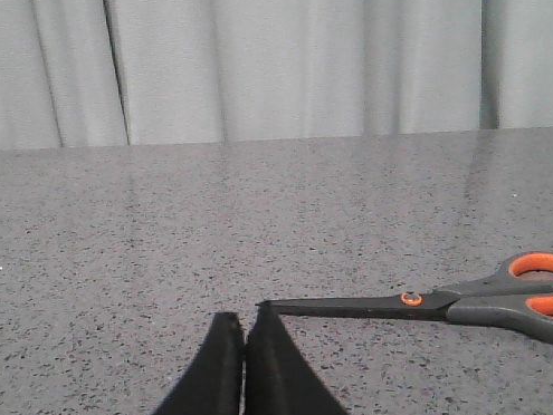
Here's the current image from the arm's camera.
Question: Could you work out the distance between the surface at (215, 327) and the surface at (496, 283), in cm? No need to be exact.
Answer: 25

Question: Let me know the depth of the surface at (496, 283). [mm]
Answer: 310

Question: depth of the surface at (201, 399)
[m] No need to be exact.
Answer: 0.08

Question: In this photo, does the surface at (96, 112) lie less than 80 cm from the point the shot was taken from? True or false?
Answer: true

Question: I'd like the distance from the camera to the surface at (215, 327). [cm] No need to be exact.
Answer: 10

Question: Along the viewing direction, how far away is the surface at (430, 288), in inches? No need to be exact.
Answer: 13

